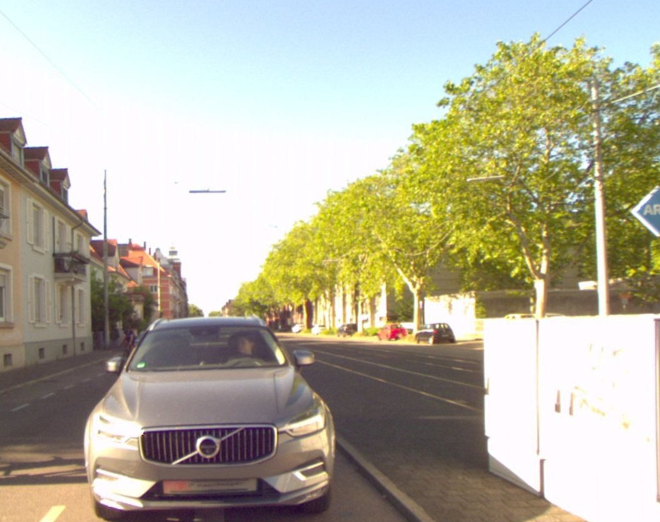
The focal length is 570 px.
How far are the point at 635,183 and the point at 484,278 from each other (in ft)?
141

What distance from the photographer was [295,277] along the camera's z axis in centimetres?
7360

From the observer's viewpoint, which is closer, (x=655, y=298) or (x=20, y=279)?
(x=20, y=279)

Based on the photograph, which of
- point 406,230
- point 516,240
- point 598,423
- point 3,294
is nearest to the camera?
point 598,423

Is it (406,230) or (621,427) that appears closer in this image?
(621,427)

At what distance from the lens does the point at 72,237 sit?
1093 inches

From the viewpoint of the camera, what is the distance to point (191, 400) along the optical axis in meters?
4.35

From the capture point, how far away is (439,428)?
27.5ft

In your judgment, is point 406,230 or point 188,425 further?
point 406,230

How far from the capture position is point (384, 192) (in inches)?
1893

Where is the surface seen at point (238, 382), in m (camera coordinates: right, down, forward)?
(-0.87, 1.11, 5.10)

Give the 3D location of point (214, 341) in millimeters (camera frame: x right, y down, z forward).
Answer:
(-1212, 814, 5626)

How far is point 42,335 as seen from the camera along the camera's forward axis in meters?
22.1

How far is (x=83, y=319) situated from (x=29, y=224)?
35.6ft

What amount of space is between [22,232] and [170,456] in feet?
66.1

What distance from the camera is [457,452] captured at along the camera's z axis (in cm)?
695

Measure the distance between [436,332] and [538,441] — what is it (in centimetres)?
3771

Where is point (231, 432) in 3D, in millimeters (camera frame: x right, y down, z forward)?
(-687, 1168, 3725)

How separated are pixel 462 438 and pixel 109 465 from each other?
206 inches

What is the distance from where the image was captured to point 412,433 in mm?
7951

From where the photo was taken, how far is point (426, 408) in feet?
34.2

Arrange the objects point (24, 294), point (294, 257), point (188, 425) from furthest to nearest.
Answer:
point (294, 257) → point (24, 294) → point (188, 425)

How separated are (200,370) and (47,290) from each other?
19.4m
